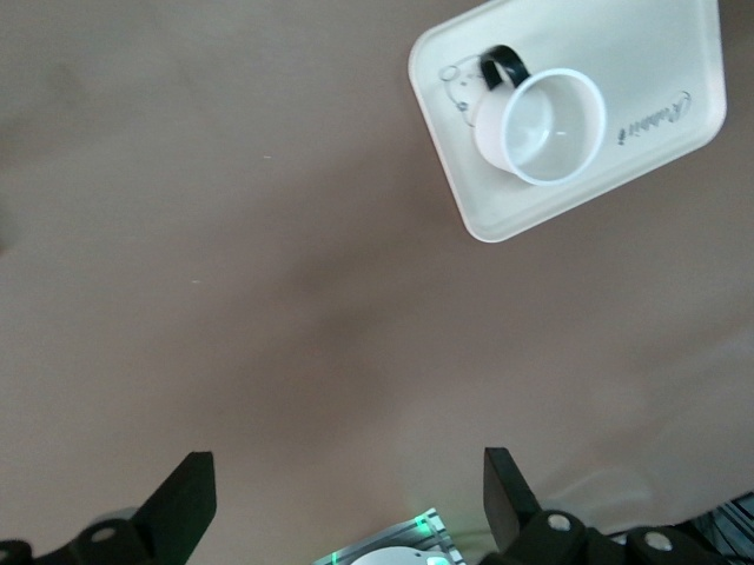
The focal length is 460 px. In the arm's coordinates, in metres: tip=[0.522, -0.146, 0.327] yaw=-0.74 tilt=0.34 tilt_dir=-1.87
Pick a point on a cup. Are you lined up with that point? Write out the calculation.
Cup: at (544, 126)
Spot straight below the gripper: (320, 227)
Error right in the image ≈ 0.236 m
Error up in the image ≈ 0.091 m
Image right, in the arm's axes = (cos(yaw), sin(yaw)) = (cos(-0.74), sin(-0.74)) = (0.738, -0.674)
Image up, in the arm's axes = (-sin(yaw), cos(yaw)) = (0.674, 0.738)
Move = error right · image right + error up · image up = 0.236 · (0.738, -0.674) + 0.091 · (0.674, 0.738) = (0.236, -0.092) m
Target = tip + move = (0.522, -0.146) + (0.236, -0.092) = (0.758, -0.238) m
Distance to move = √(0.236² + (-0.092)²) = 0.253 m
Lined up (within 0.02 m)? 0.253 ≥ 0.02, so no
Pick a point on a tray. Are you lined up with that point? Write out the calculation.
Tray: at (501, 219)
Spot straight below the gripper: (320, 227)
Error right in the image ≈ 0.194 m
Error up in the image ≈ -0.004 m
Image right, in the arm's axes = (cos(yaw), sin(yaw)) = (cos(-0.74), sin(-0.74)) = (0.738, -0.674)
Image up, in the arm's axes = (-sin(yaw), cos(yaw)) = (0.674, 0.738)
Move = error right · image right + error up · image up = 0.194 · (0.738, -0.674) + (-0.004) · (0.674, 0.738) = (0.140, -0.134) m
Target = tip + move = (0.522, -0.146) + (0.140, -0.134) = (0.662, -0.280) m
Distance to move = √(0.140² + (-0.134)²) = 0.194 m
Lined up (within 0.02 m)? 0.194 ≥ 0.02, so no
